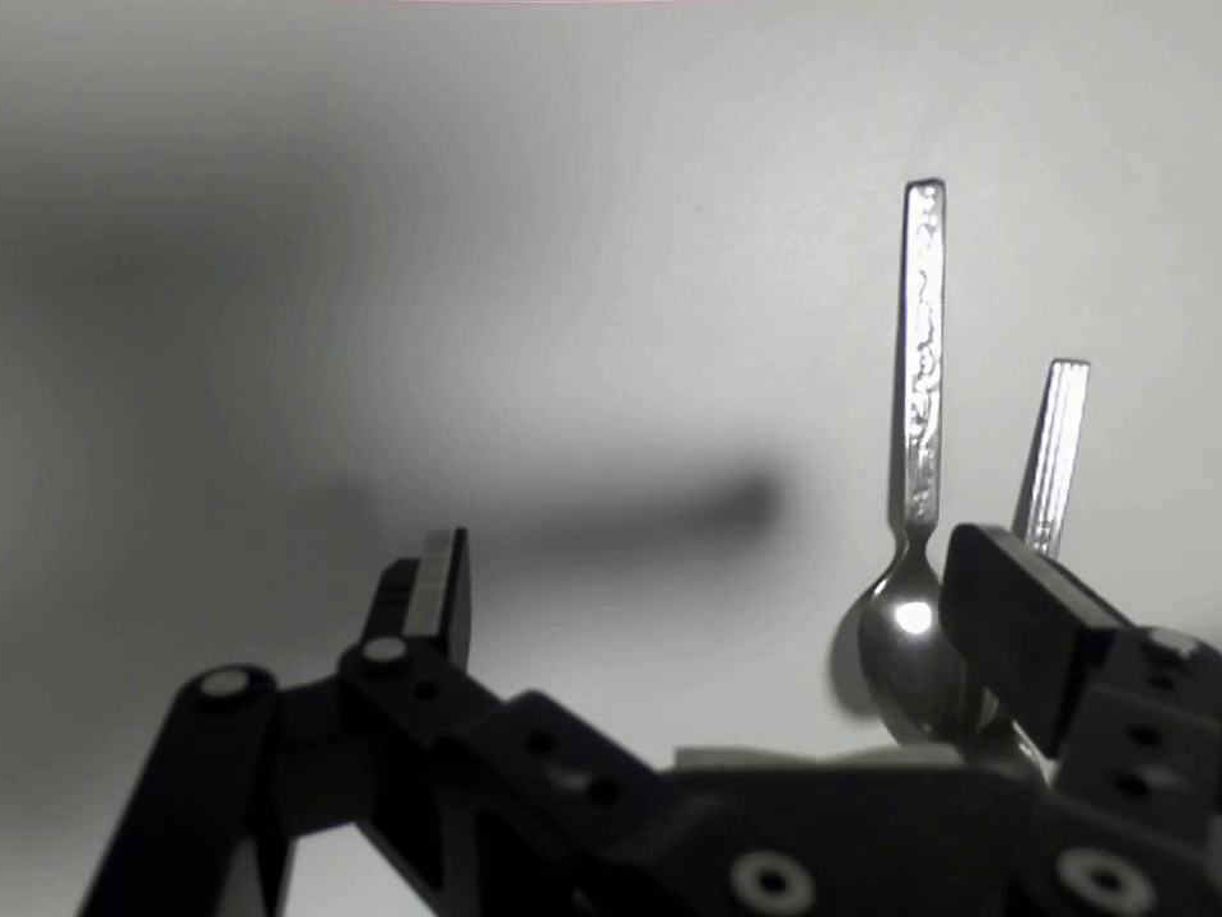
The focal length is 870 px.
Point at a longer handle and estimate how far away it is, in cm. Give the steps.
Location: (927, 192)
Opposite edges: (917, 531), (924, 181)
Apparent span = √((924 - 917)² + (531 - 181)²) = 350 px
Physical span ≈ 7.9 cm
Depth = focal length · physical span / apparent span = 870 · 7.9 / 350 = 19.6 cm
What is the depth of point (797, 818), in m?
0.08
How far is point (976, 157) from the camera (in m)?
0.19
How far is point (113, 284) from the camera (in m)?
0.18
